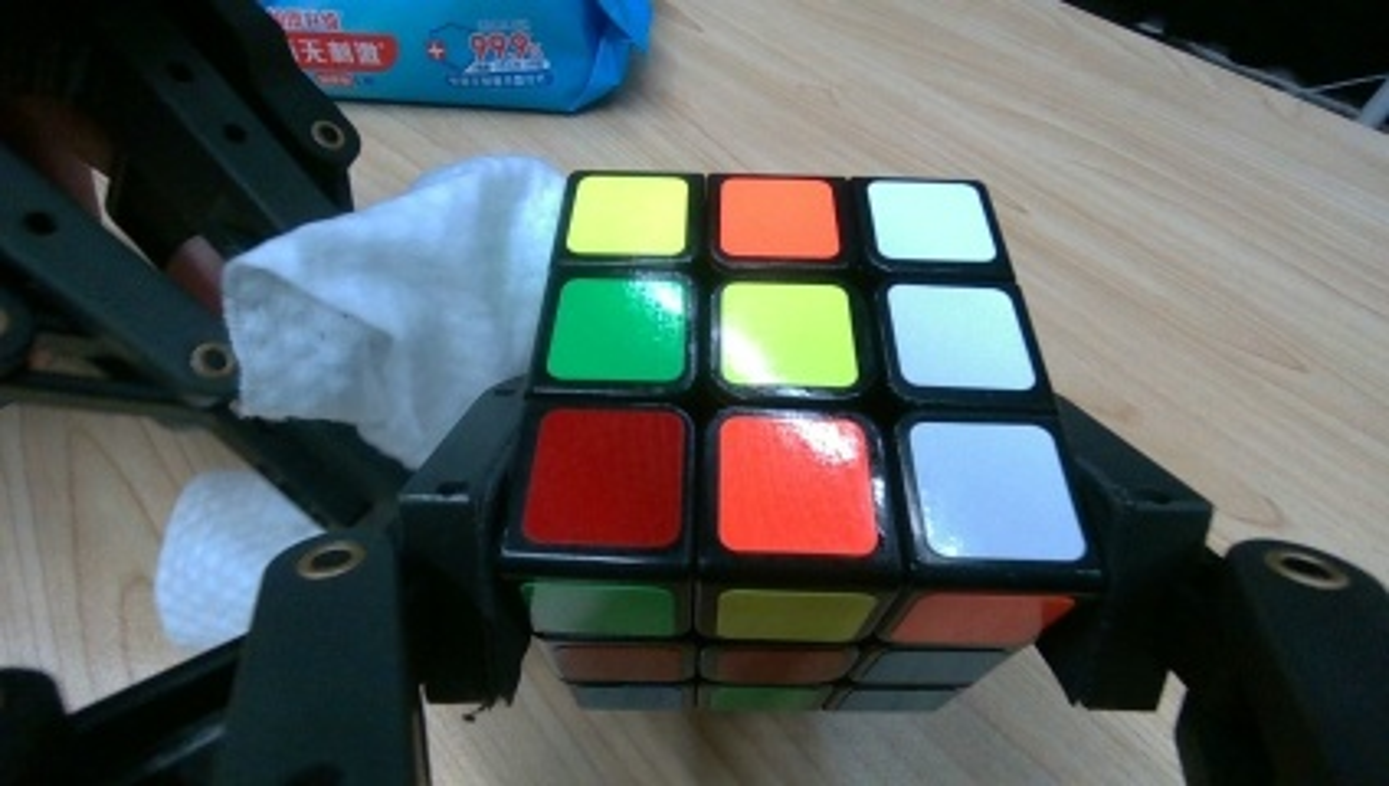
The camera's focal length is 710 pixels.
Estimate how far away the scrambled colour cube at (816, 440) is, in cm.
6.8
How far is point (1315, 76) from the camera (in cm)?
156.0
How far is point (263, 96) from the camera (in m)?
0.108
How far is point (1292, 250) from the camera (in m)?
0.256
